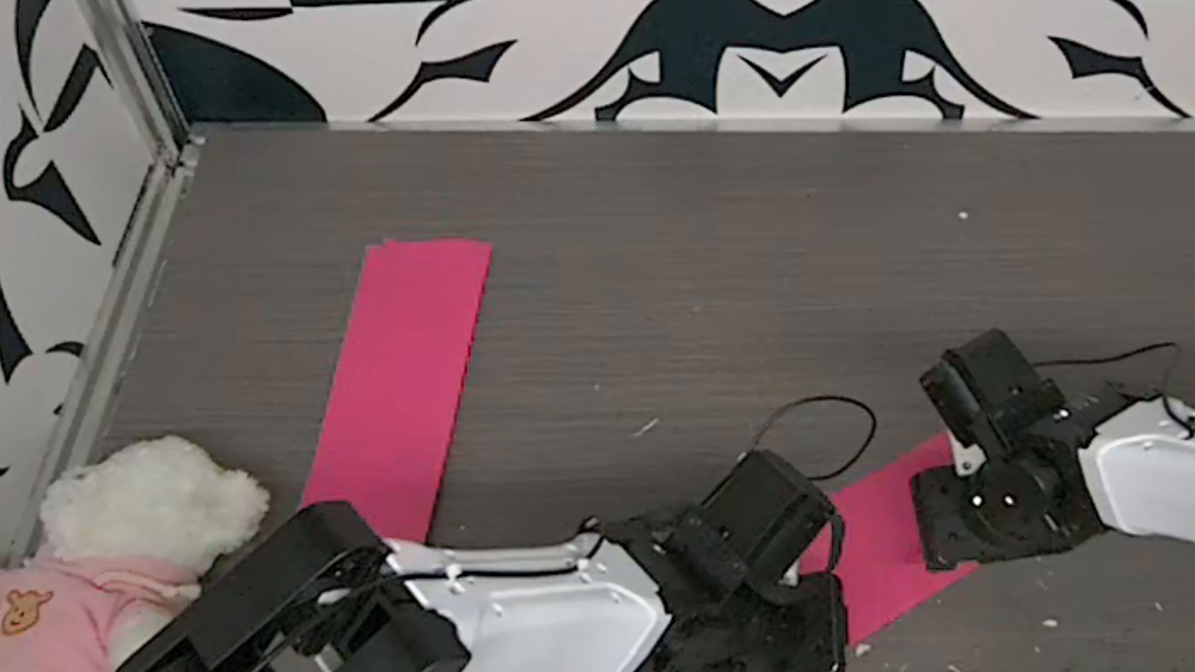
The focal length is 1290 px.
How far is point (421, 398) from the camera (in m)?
1.029
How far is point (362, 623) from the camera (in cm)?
51.9
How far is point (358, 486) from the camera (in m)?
0.981
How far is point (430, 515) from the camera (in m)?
0.963
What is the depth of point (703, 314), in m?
1.098
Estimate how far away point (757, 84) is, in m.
1.234
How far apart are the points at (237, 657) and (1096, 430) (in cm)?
43.7
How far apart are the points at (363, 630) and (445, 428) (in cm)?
50.0
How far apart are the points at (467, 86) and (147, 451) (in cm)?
46.6
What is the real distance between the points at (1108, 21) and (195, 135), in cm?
87.3
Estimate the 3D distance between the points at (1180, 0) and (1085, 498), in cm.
63.4
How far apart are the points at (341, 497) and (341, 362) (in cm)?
12.3
